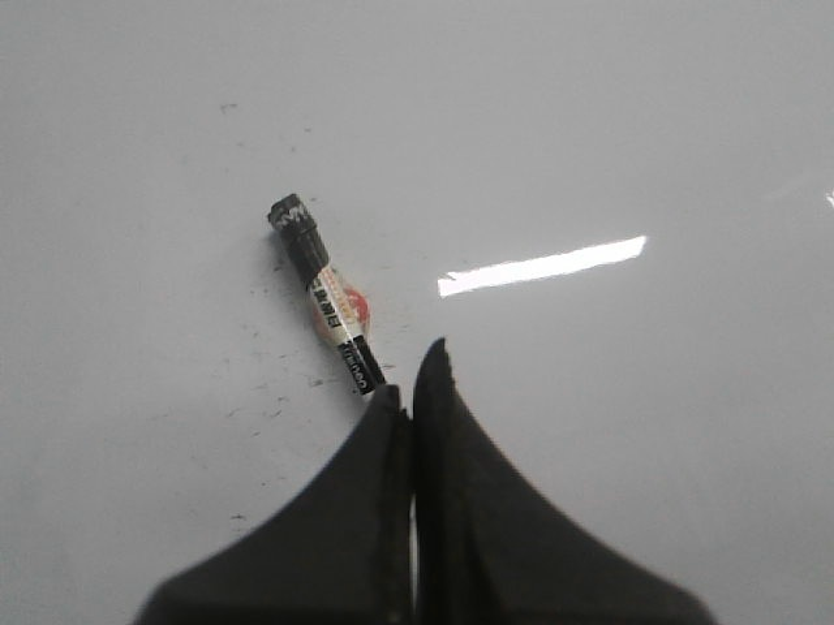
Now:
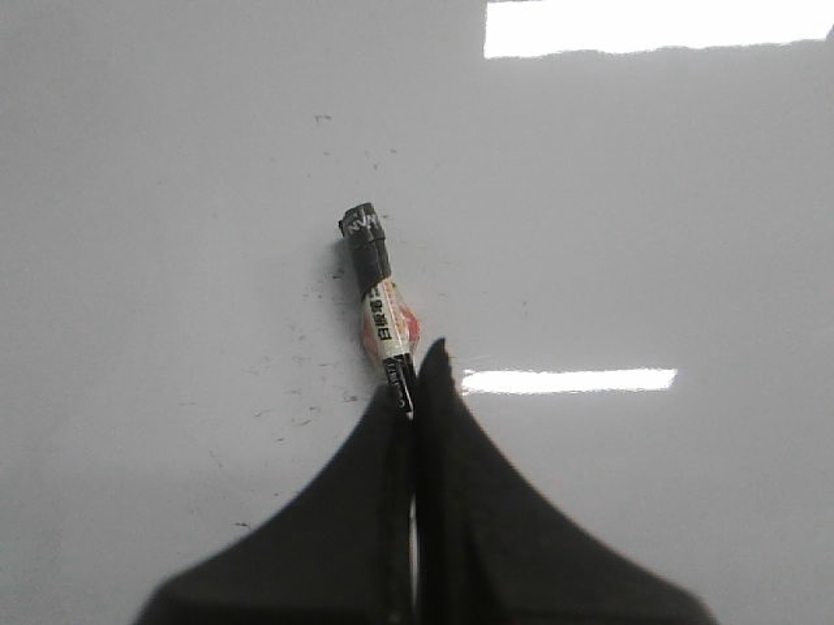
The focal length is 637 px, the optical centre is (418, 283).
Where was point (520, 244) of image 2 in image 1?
[451, 203]
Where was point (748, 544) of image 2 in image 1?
[699, 444]
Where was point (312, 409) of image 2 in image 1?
[280, 400]
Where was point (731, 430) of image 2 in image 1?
[672, 344]
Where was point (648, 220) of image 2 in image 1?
[571, 157]
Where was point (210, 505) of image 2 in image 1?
[203, 506]
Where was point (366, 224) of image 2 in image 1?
[295, 217]
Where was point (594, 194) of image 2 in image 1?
[515, 140]
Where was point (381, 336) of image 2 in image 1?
[331, 324]
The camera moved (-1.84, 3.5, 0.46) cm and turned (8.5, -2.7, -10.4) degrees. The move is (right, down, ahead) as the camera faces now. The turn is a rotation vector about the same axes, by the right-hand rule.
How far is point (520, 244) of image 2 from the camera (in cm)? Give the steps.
Same point in image 1: (451, 203)
Lens distortion: small
With the camera's turn undone = (451, 203) rotated by (-8.5, 2.7, 10.4) degrees = (486, 307)
Disparity in y = 307 - 244 = 63 px
Pixels from centre = 307 - 283 = 24 px
Depth = (focal length * move down - pixels from centre * move ahead) / disparity = (637 * 3.5 - 24 * 0.46) / 63 = (2229.5 - 11.04) / 63 = 2218.46 / 63 = 35.2 cm
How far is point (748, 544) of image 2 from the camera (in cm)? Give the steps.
Same point in image 1: (699, 444)
Lens distortion: small
With the camera's turn undone = (699, 444) rotated by (-8.5, 2.7, 10.4) degrees = (707, 610)
Disparity in y = 610 - 544 = 66 px
Pixels from centre = 610 - 283 = 327 px
Depth = (focal length * move down - pixels from centre * move ahead) / disparity = (637 * 3.5 - 327 * 0.46) / 66 = (2229.5 - 150.42) / 66 = 2079.08 / 66 = 31.5 cm
